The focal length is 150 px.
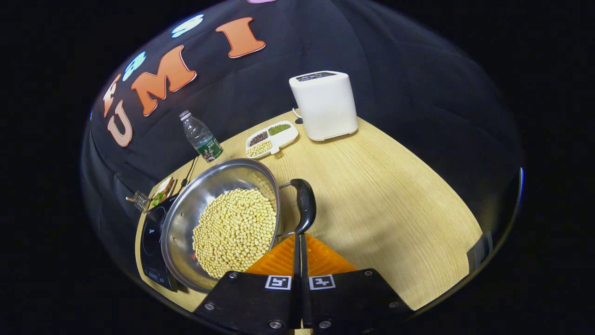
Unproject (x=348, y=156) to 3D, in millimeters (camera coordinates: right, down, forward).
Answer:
(97, -33, 274)

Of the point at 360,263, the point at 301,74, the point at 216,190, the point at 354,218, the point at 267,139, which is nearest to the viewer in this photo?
the point at 360,263

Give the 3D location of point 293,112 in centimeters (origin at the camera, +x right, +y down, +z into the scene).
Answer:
(-2.0, -27.0, 55.9)

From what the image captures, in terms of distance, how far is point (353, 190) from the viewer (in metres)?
0.215

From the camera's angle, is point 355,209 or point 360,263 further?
point 355,209

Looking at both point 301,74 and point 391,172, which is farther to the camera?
point 301,74

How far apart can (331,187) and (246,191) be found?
15.8 cm

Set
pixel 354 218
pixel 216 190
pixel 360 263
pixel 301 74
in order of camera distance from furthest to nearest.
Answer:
1. pixel 301 74
2. pixel 216 190
3. pixel 354 218
4. pixel 360 263

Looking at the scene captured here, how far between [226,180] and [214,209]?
7.3cm

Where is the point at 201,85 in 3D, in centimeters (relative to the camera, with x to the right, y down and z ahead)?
(-41.7, -41.9, 43.2)

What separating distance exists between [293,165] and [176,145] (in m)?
0.683

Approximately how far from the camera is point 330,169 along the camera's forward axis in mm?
265

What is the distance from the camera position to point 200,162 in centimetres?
52.9

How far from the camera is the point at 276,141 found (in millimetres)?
376

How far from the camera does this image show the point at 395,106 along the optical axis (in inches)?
20.95

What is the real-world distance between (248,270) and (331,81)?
1.038 feet

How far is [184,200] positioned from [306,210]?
0.289m

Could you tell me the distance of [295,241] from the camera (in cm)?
11.9

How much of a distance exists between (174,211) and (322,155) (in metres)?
0.356

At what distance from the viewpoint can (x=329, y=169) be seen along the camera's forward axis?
0.266 meters

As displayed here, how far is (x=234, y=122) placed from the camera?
2.006 feet

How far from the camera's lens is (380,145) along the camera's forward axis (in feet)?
0.867

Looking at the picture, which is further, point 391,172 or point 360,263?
point 391,172
